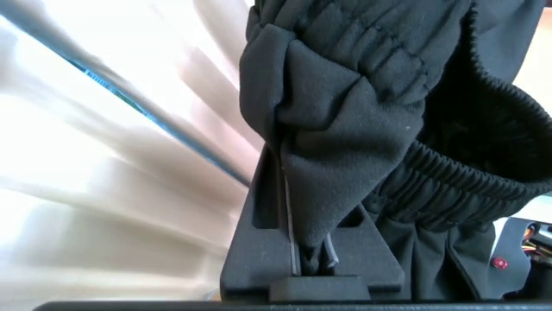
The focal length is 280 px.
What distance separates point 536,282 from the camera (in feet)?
2.430

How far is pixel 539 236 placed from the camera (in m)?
0.788
